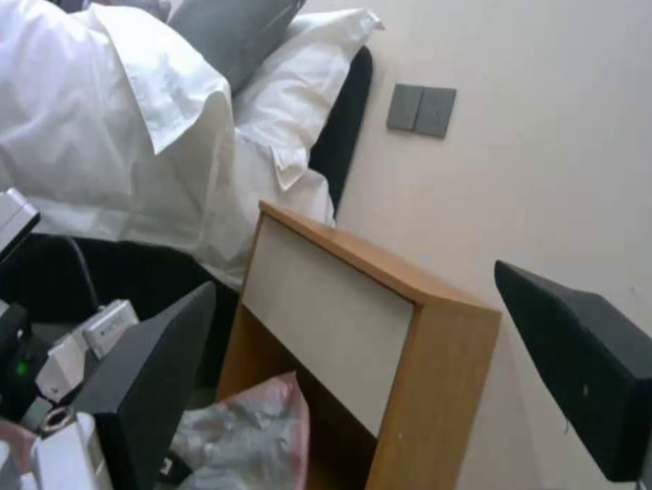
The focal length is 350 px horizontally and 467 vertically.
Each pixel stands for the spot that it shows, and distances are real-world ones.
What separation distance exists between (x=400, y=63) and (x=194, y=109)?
61.4 cm

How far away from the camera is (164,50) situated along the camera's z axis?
0.516m

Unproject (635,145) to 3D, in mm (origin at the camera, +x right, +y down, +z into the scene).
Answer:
(517, -125, 571)

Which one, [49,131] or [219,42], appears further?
[219,42]

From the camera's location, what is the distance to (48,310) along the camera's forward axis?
57.4 centimetres

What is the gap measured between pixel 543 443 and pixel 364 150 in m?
0.653

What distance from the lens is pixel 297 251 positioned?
0.614 metres

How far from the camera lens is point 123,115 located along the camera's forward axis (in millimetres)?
535

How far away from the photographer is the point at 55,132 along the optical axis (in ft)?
1.562

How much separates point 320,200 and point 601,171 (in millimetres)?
606

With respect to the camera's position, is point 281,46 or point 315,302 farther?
point 281,46

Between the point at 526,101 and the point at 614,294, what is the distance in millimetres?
316

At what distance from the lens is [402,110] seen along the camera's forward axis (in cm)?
89.5

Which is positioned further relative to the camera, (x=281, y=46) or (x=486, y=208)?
(x=281, y=46)

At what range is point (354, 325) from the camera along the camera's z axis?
51.3 cm

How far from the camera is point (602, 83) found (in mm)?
612

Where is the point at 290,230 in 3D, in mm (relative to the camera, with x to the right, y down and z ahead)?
(-65, -20, 634)

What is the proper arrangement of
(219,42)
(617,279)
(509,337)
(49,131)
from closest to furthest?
1. (49,131)
2. (617,279)
3. (509,337)
4. (219,42)

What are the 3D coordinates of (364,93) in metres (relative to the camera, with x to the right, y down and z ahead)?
(0.107, -0.318, 0.972)

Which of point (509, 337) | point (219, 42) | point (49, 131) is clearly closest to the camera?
point (49, 131)

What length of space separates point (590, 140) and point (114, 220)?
2.699ft

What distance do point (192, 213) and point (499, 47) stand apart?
2.244 ft

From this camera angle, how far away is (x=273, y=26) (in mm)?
855
